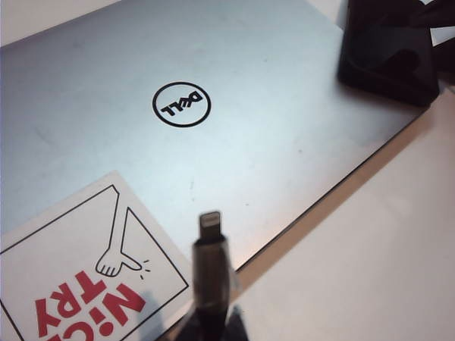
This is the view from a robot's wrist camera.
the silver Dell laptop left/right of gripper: left
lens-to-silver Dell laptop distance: 9.4 inches
